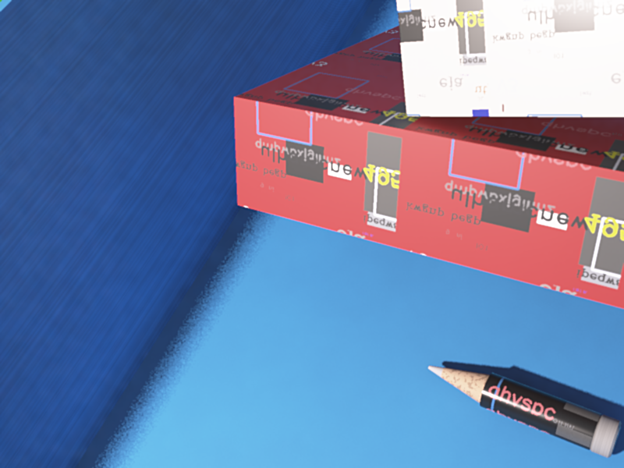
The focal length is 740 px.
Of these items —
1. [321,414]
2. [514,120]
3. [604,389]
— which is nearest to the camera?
[514,120]

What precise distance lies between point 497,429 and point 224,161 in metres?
0.231

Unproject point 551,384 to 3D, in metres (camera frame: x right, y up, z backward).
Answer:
(0.124, -0.078, -0.383)

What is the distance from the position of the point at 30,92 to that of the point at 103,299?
0.125 meters

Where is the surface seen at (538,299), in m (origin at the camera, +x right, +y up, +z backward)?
(0.126, -0.036, -0.414)

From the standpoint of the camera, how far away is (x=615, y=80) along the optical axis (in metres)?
0.263

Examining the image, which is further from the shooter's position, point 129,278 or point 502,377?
point 129,278

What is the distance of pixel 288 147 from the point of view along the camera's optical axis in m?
0.339

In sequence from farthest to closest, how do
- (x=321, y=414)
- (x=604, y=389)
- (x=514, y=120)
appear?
(x=321, y=414), (x=604, y=389), (x=514, y=120)

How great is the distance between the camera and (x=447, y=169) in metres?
0.304

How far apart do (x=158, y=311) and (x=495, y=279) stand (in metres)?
0.201

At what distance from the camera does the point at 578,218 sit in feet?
0.932

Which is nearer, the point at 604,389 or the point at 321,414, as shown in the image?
the point at 604,389

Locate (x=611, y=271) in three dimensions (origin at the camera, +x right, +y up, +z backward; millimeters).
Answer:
(115, -14, -286)

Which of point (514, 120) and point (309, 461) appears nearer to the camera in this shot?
point (514, 120)

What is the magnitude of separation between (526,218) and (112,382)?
25.8cm

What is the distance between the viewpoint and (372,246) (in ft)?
1.513

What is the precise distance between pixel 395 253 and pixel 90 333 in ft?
0.602

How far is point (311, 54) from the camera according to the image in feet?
1.771

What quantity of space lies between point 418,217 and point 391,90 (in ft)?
0.238

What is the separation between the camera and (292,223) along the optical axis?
1.597 feet

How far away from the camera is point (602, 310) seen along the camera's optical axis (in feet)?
1.315

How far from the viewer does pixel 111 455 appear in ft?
1.369
